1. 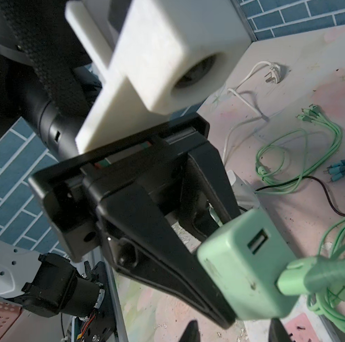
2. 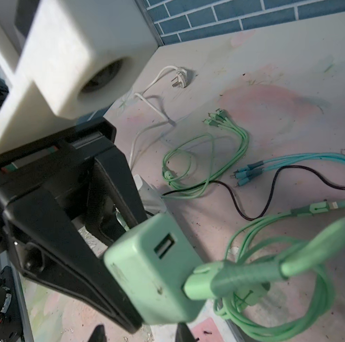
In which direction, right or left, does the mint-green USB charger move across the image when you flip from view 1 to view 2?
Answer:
Left.
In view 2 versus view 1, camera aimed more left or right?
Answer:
Right.
